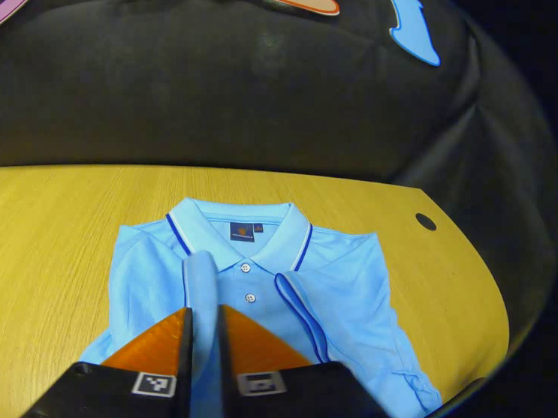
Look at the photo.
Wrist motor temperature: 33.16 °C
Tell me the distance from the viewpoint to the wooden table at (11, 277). About 106 mm from the camera.
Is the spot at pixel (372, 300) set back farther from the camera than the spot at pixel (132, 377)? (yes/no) yes
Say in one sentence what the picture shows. A gripper with orange and black fingers is at a light blue polo shirt lying on a wood-grain table.
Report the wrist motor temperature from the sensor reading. 33.16 °C
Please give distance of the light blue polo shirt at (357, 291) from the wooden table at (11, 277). Close to 343 mm.
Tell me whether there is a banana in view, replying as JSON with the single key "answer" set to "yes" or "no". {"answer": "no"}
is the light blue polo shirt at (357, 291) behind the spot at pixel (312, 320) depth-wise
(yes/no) yes
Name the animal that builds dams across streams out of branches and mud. The beaver builds dams out of branches and mud.
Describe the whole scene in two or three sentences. A light blue polo shirt with dark blue trim lies partly folded on a yellowish wood-grain table with a rounded corner and a dark round hole. The orange and black fingers of a gripper, each carrying a black-and-white marker, reach in from the bottom of the view. Behind the table is a dark, leathery-looking surface with a few colourful shapes along the top.
